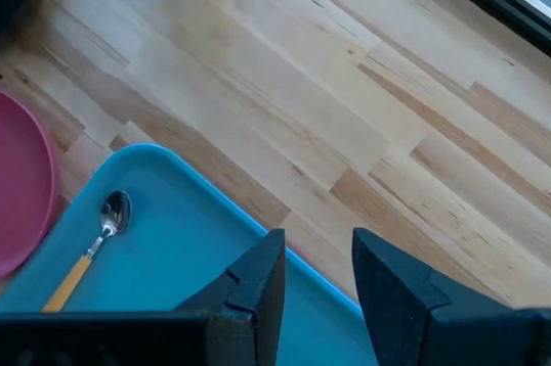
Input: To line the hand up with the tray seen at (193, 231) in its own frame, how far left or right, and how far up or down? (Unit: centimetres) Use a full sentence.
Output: It's 12.9 centimetres left and 13.9 centimetres down in the gripper's frame.
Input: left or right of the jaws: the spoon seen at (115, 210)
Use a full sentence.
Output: Aligning the TCP with the spoon seen at (115, 210) requires a shift to the left.
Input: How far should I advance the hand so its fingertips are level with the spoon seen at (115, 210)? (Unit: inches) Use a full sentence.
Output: The axial distance from the jaws to the spoon seen at (115, 210) is 10.1 inches.
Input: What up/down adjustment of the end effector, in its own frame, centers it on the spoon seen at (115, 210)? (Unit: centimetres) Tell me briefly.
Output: Move the gripper 10.9 centimetres down.
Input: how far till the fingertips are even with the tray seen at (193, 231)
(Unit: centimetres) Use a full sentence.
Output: The tray seen at (193, 231) lies ahead of the gripper tips, along the gripper axis, by 26.0 centimetres.
